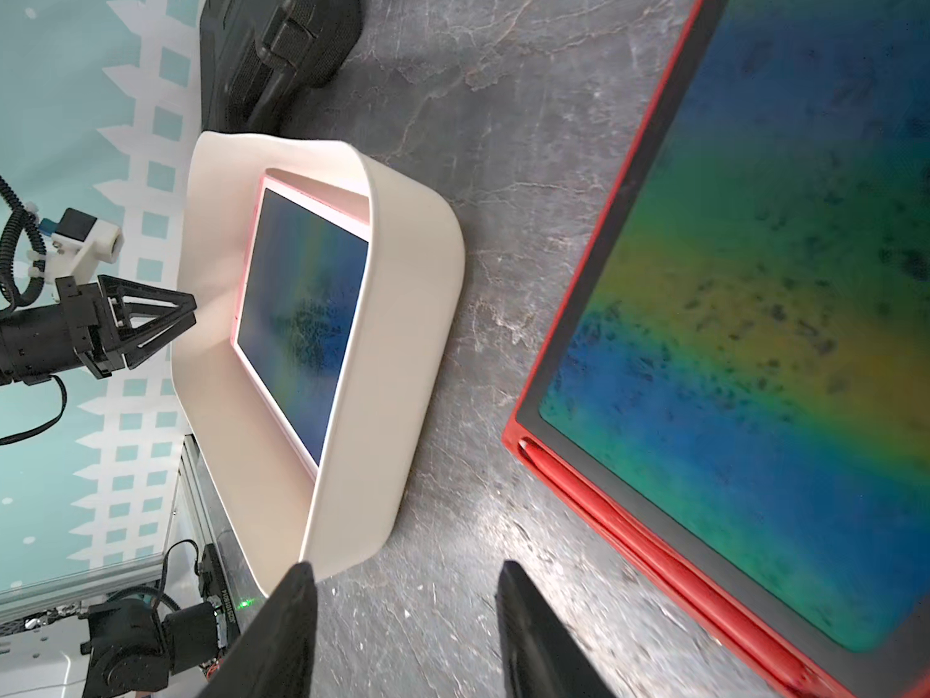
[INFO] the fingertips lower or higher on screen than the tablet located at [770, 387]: lower
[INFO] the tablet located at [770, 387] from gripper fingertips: 133 mm
